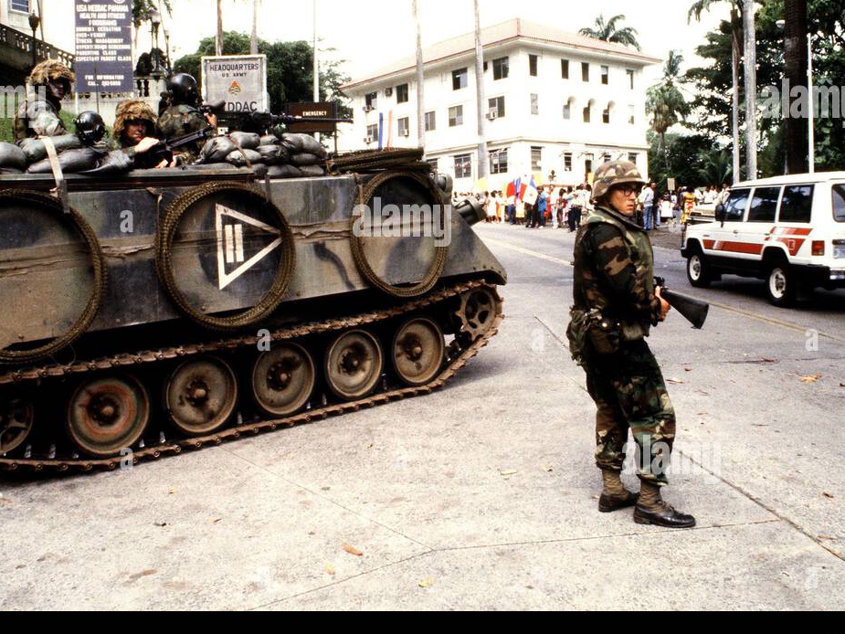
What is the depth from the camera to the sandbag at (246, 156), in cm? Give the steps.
Edge pixels: (226, 158), (263, 157)
Physical size across the view ≈ 33.2 cm
Size in the image = √((263 - 226)² + (158 - 157)²) = 37 px
Focal length ≈ 790 px
Depth = focal length × physical size / size in the image = 790 × 33.2 / 37 = 708.9 cm
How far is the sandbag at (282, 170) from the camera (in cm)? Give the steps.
Edge pixels: (267, 172), (300, 170)
Physical size across the view ≈ 30.5 cm
Size in the image = √((300 - 267)² + (172 - 170)²) = 33 px
Depth = focal length × physical size / size in the image = 790 × 30.5 / 33 = 730.2 cm
